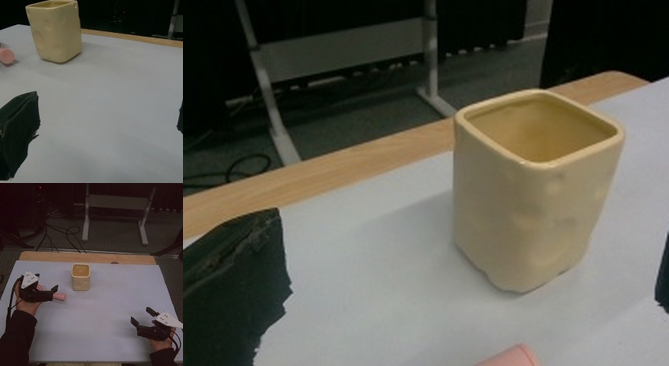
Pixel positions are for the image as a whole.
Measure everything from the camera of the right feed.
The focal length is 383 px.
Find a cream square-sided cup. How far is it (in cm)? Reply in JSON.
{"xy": [536, 187], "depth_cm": 20.3}
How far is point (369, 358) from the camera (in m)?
0.235
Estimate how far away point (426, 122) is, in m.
1.760
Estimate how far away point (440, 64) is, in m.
2.285
